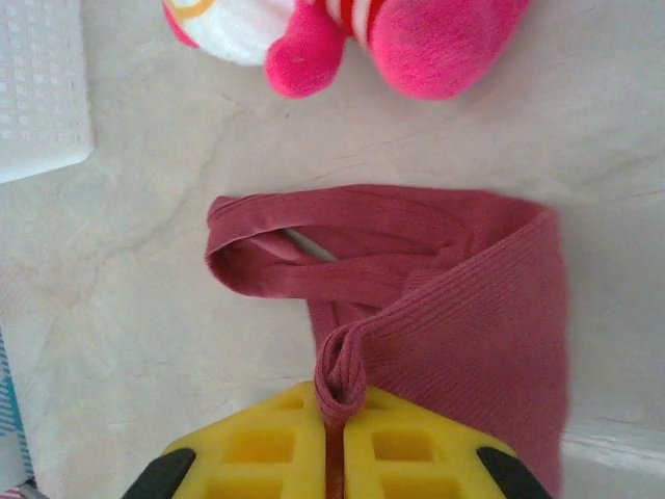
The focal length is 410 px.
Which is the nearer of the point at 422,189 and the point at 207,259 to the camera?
the point at 422,189

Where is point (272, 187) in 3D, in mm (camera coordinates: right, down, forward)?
(-35, -40, 260)

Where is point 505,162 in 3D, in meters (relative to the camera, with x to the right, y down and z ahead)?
(0.080, -0.040, 0.184)

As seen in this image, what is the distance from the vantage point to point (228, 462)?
0.203ft

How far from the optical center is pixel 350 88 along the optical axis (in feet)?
0.717

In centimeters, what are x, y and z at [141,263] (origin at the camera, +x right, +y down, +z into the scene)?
(-16.2, 1.1, 35.5)

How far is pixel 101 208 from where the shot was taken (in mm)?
376

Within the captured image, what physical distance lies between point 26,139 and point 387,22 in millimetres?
296

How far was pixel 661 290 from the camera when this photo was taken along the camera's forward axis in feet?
0.528

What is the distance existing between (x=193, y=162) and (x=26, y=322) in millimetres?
401

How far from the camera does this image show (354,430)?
6.8 centimetres

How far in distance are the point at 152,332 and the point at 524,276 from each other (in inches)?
12.69

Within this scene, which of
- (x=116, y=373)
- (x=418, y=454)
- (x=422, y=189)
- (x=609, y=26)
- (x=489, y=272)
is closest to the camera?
(x=418, y=454)

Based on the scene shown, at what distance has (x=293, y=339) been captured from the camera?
0.896 ft

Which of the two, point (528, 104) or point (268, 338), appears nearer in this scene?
point (528, 104)

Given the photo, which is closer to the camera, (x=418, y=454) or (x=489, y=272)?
(x=418, y=454)

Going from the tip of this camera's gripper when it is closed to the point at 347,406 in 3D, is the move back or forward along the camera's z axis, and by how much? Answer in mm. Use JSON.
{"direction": "back", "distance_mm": 19}

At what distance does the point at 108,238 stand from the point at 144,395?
15.4 centimetres

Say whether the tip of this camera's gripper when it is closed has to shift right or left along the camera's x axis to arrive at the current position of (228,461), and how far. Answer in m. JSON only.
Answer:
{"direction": "left", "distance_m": 0.017}

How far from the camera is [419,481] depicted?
0.058m

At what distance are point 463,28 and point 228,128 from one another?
0.606 feet

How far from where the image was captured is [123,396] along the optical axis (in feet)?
1.361

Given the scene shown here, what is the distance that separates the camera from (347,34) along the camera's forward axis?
0.565 ft

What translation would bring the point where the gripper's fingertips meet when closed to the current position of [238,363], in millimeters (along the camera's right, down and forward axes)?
(-69, 50, 215)

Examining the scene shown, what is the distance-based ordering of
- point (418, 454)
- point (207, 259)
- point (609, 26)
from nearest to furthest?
point (418, 454)
point (609, 26)
point (207, 259)

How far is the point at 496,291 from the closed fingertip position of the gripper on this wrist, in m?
0.071

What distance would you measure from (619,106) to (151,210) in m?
0.314
